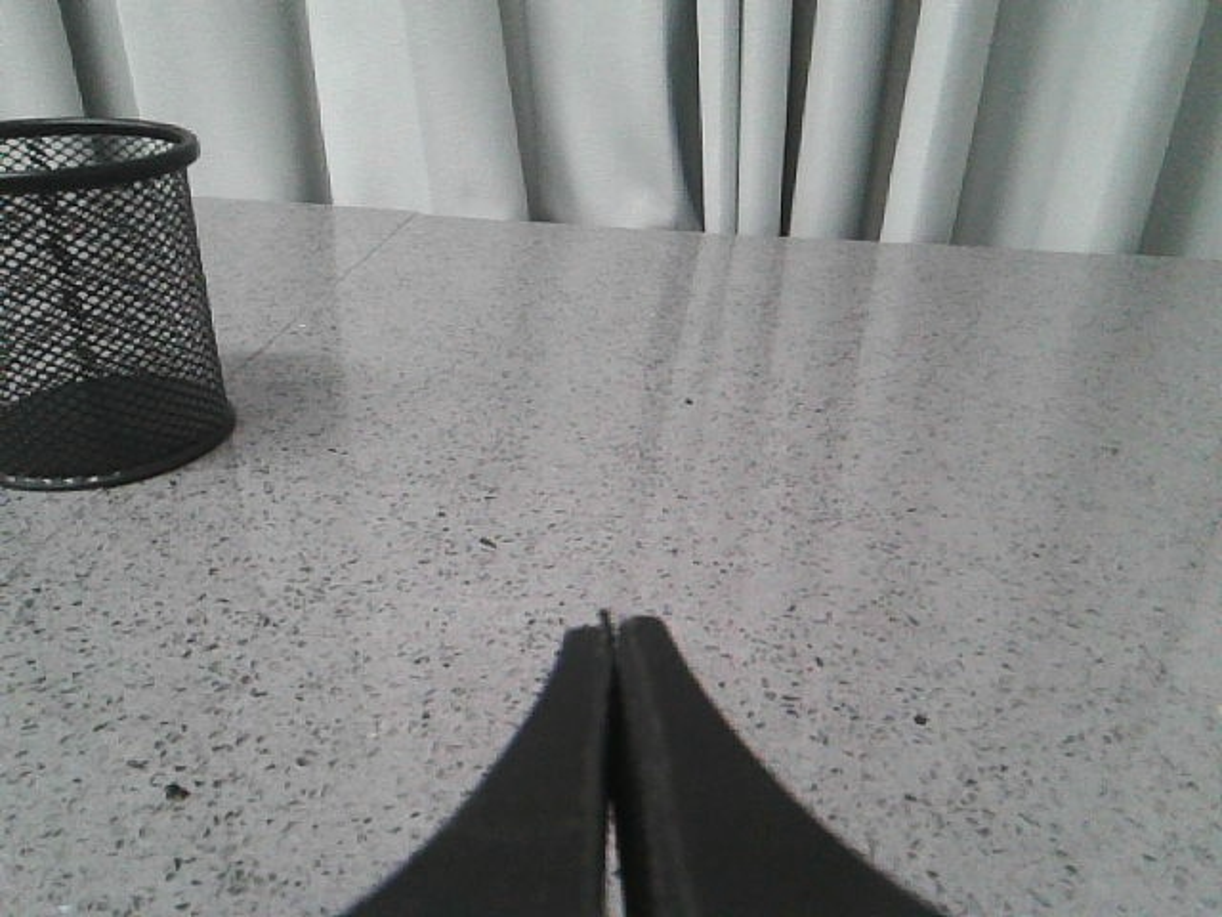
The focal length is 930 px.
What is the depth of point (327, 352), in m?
0.39
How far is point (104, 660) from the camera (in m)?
0.22
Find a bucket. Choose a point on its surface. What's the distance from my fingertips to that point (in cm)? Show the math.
Where the fingertips would meet: pixel (623, 692), depth ≈ 11.7 cm
Bucket: pixel (96, 306), depth ≈ 27.0 cm
Forward = object depth - fingertip depth = 27.0 - 11.7 = 15.3 cm
Right of the fingertips ≈ -15.0 cm
Down from the fingertips ≈ -7.0 cm
Total distance = sqrt(forward^2 + right^2 + down^2) = sqrt(15.3^2 + (-15.0)^2 + (-7.0)^2) = 22.5 cm
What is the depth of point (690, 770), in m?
0.08
